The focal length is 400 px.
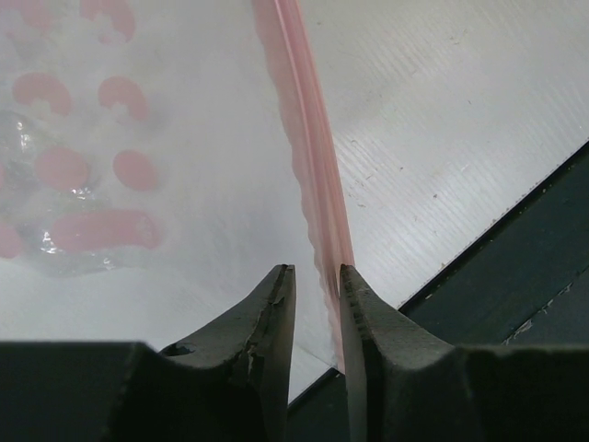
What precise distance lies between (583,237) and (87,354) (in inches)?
11.98

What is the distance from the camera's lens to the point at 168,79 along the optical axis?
0.247m

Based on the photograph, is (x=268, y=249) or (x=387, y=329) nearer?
(x=387, y=329)

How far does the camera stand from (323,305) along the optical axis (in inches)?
10.30

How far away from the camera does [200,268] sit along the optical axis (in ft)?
0.857

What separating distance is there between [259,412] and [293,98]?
0.200m

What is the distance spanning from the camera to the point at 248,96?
0.810 ft

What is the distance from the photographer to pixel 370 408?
0.075m

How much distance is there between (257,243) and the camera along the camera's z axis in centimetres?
25.8

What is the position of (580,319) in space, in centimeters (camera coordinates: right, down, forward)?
(19.7, 6.8, 26.0)

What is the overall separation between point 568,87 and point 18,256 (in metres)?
0.366

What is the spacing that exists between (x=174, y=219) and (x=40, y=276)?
0.095m

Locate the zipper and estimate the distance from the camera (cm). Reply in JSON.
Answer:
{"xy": [312, 138], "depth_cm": 24.8}

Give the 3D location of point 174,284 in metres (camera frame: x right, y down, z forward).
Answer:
(-0.077, 0.041, 0.263)

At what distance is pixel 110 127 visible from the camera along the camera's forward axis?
25.2cm

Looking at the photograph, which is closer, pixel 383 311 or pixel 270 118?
pixel 383 311

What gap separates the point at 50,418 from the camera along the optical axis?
0.103 ft
